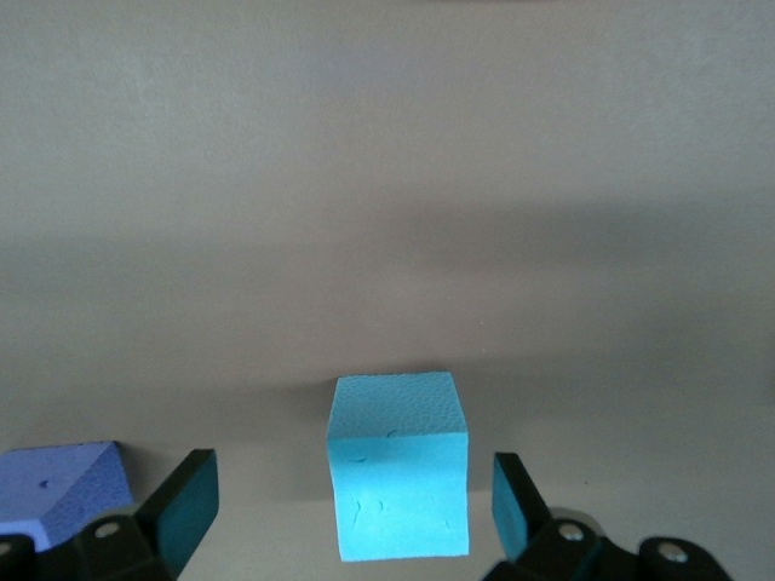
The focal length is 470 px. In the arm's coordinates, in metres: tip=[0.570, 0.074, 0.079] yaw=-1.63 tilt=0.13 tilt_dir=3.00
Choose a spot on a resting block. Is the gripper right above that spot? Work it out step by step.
Resting block: pixel (396, 426)
Going straight down, the gripper lands at: (369, 367)
Offset right in the picture ≈ 0.012 m
Offset up in the picture ≈ -0.007 m
Picture right, in the arm's axes = (cos(yaw), sin(yaw)) = (cos(-1.63), sin(-1.63)) = (-0.059, -0.998)
Picture up, in the arm's axes = (-sin(yaw), cos(yaw)) = (0.998, -0.059)
Move = offset right · picture right + offset up · picture up = 0.012 · (-0.059, -0.998) + (-0.007) · (0.998, -0.059) = (-0.008, -0.012) m
Target = tip + move = (0.570, 0.074) + (-0.008, -0.012) = (0.562, 0.062) m
Distance to move = √((-0.008)² + (-0.012)²) = 0.014 m
Lined up (within 0.02 m)? 0.014 < 0.02, so yes
